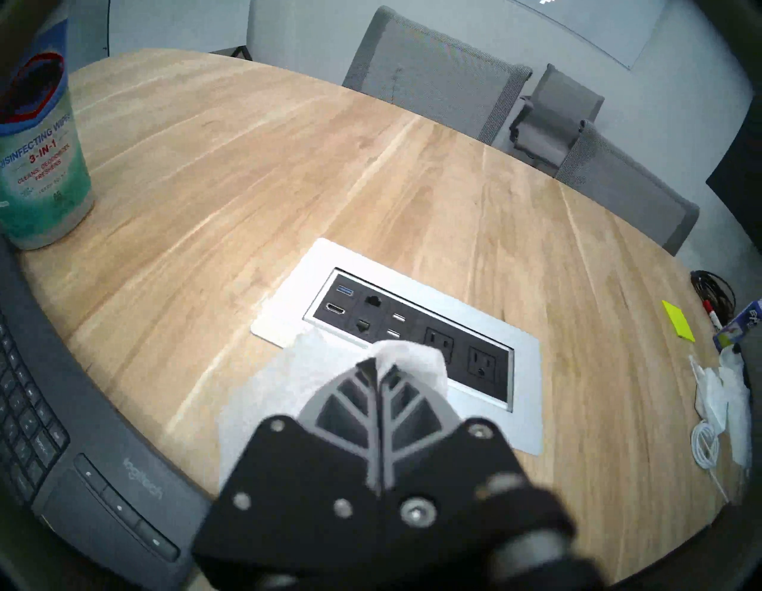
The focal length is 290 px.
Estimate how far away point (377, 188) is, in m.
0.373
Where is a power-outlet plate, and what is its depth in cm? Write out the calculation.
Position in the image: (363, 310)
Opposite edges: (324, 291), (512, 381)
Apparent span = sqrt((512 - 324)^2 + (381 - 291)^2) = 208 px
Actual span: about 18.4 cm
Depth = focal length * actual span / apparent span = 290 * 18.4 / 208 = 25.7 cm
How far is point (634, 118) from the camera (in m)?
1.587
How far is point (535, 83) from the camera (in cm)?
171.5
